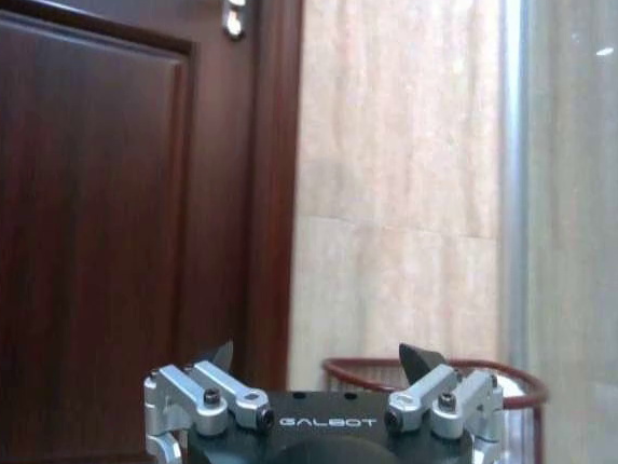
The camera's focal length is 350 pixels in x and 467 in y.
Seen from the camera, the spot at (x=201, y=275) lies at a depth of 0.704 meters.
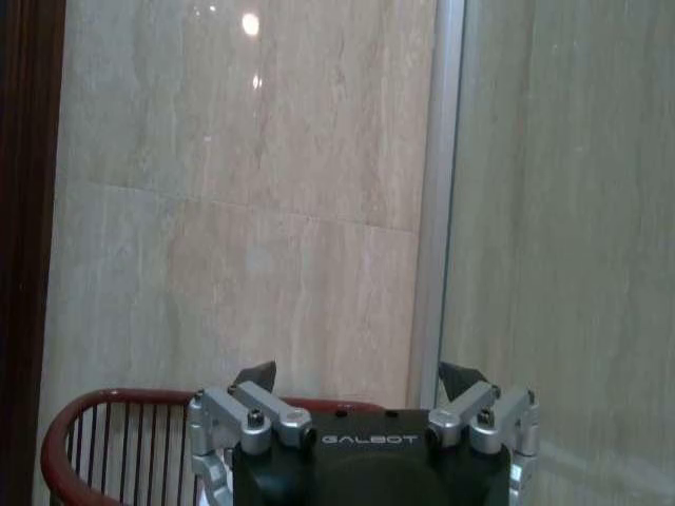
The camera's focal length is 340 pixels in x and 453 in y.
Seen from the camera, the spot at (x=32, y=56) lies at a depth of 0.409 meters.
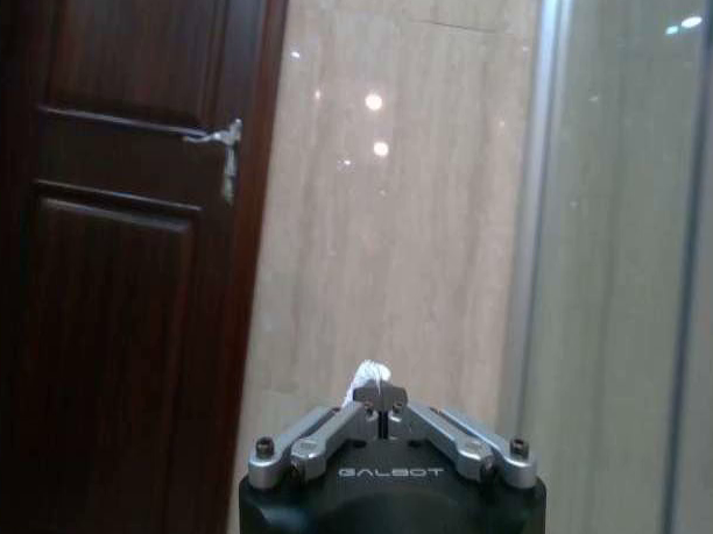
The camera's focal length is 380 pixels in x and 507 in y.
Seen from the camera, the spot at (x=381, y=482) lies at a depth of 0.123 meters.
